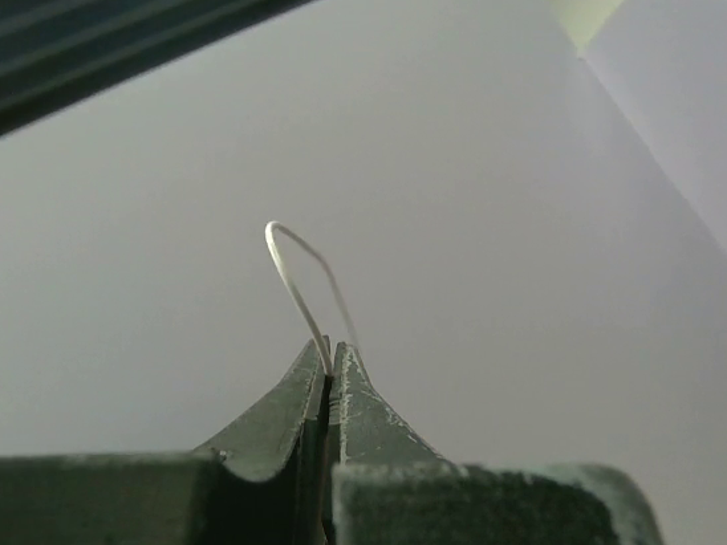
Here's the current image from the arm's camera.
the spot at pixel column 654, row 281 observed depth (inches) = 33
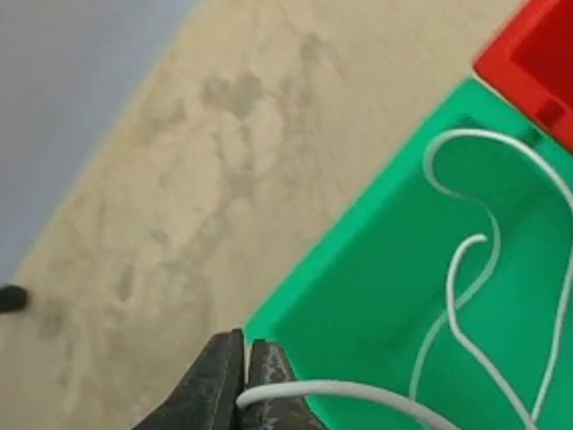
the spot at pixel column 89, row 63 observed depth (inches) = 20
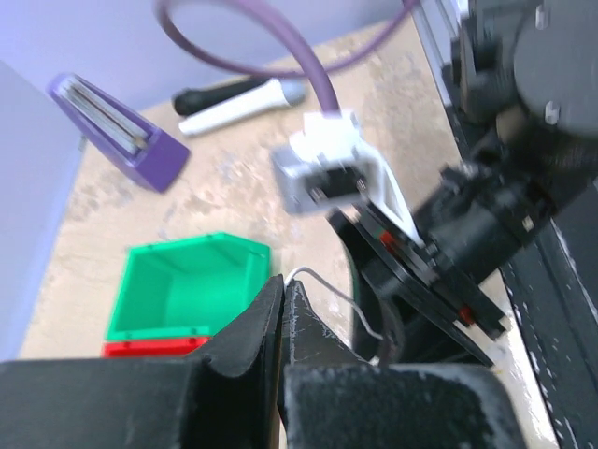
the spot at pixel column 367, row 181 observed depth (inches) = 6
